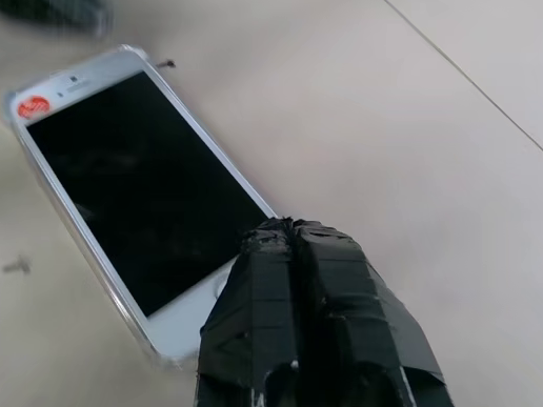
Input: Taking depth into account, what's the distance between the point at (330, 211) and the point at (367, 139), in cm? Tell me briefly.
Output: Roughly 3.8cm.
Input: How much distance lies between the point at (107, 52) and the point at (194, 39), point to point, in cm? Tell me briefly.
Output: Looks like 3.7cm.
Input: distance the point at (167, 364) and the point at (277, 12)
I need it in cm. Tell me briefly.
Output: Looks like 15.9cm.
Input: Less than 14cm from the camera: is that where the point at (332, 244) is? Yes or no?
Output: yes
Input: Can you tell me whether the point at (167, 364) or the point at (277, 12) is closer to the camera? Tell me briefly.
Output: The point at (167, 364), it seems.
